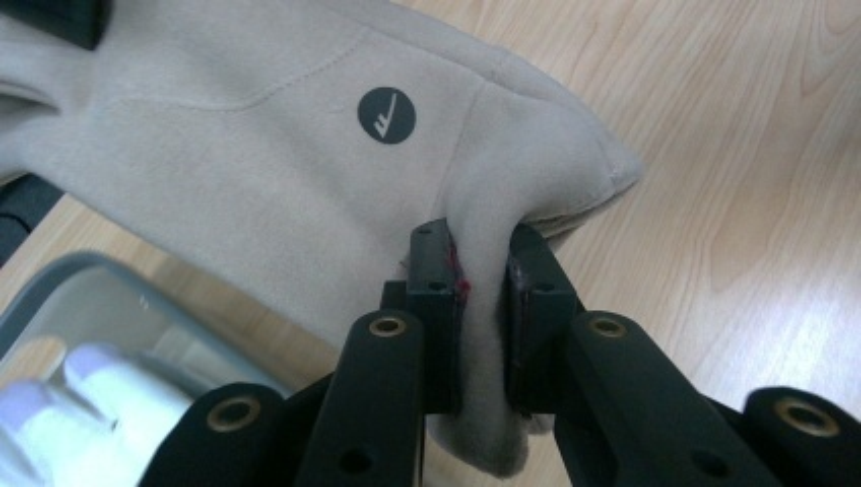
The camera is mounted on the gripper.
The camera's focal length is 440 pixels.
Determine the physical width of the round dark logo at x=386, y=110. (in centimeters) 1.7 centimeters
